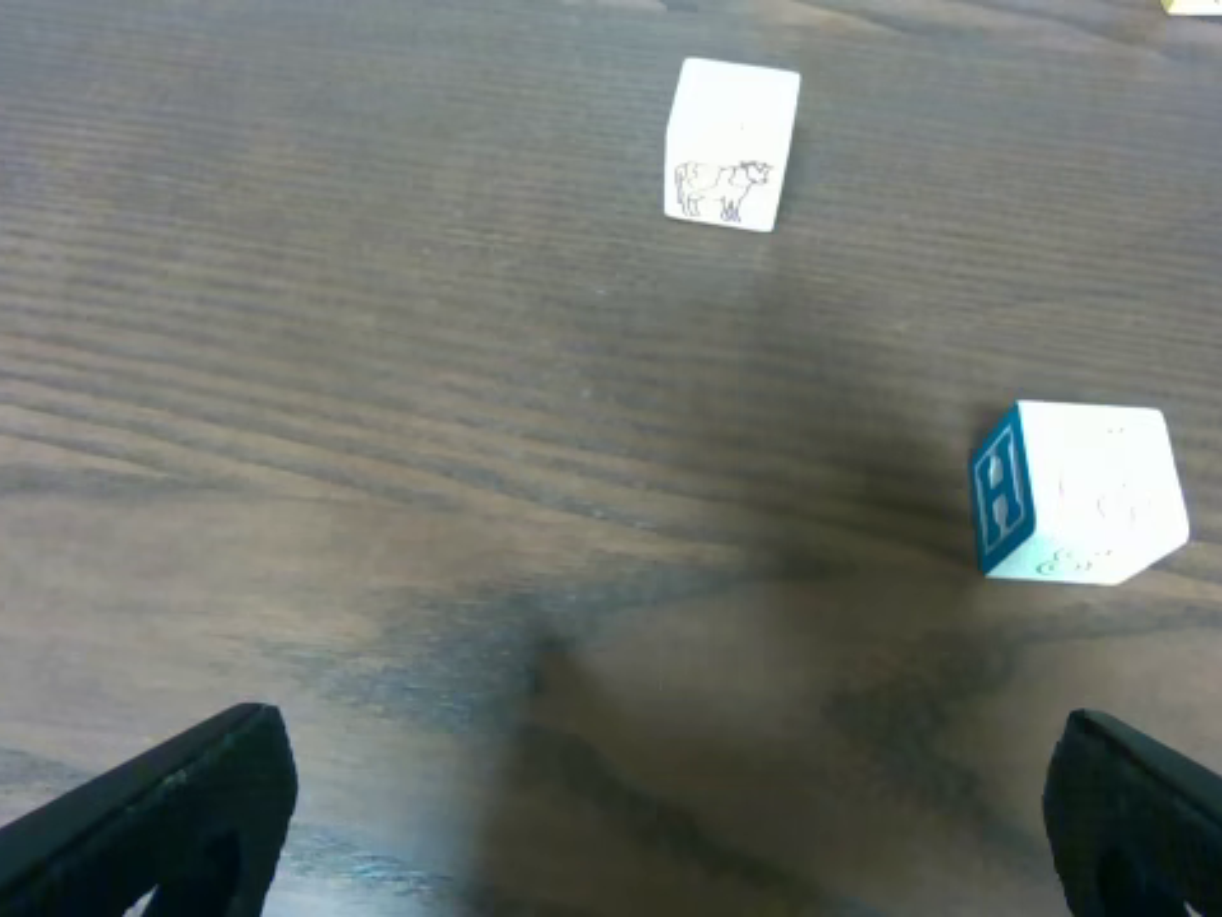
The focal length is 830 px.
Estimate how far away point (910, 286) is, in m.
0.219
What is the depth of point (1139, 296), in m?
0.219
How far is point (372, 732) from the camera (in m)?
0.168
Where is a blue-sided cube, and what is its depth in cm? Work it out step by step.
Location: (999, 469)
Edges: (996, 426), (1007, 552)
Span in the image = √((1007 - 996)² + (552 - 426)²) = 126 px
Actual span ≈ 2.8 cm
Distance = focal length · actual span / span in the image = 830 · 2.8 / 126 = 18.4 cm
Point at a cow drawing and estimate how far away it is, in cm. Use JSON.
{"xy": [703, 182], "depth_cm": 21.1}
